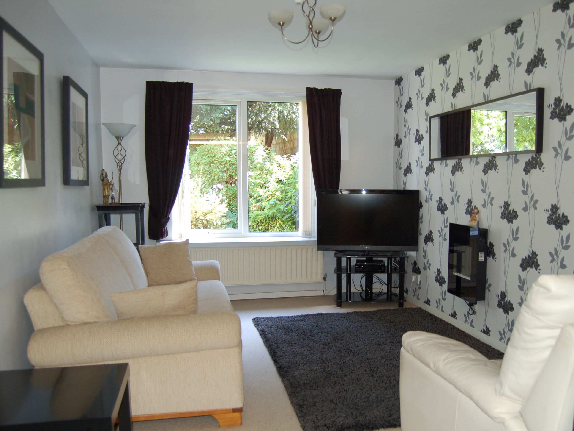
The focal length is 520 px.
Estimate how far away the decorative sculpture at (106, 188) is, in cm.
468.7
